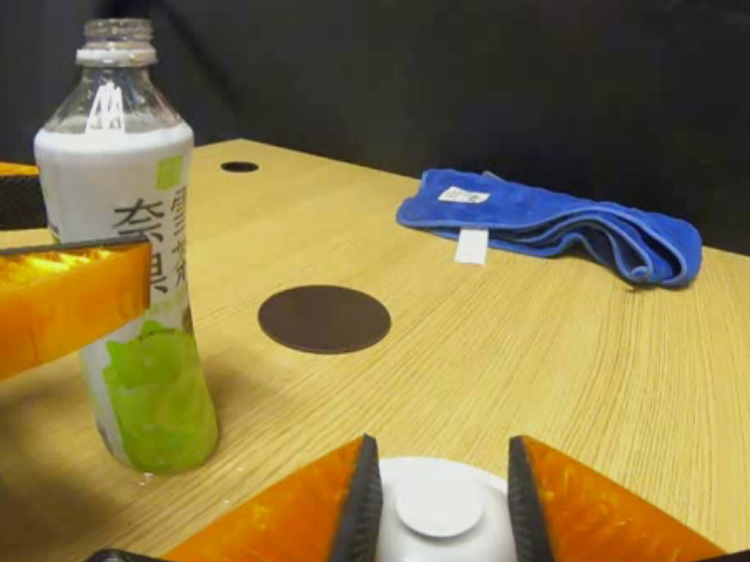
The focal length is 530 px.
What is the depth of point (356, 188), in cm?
67.9
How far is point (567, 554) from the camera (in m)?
0.08
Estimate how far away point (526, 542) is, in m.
0.09
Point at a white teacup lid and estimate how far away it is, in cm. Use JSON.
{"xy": [439, 547], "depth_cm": 11.1}
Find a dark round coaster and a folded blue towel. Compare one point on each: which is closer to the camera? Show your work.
Dark round coaster: at (323, 320), depth ≈ 35.6 cm
Folded blue towel: at (554, 223), depth ≈ 51.8 cm
Depths: 35.6 < 51.8
Closer to the camera: dark round coaster
